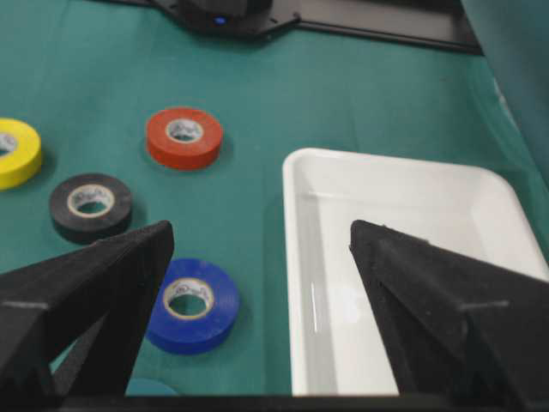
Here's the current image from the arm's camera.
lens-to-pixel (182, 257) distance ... 17.6 inches
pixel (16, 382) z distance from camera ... 3.1 inches
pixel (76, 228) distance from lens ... 16.9 inches
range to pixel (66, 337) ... 3.6 inches
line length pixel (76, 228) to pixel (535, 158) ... 19.1 inches
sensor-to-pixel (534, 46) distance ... 24.5 inches
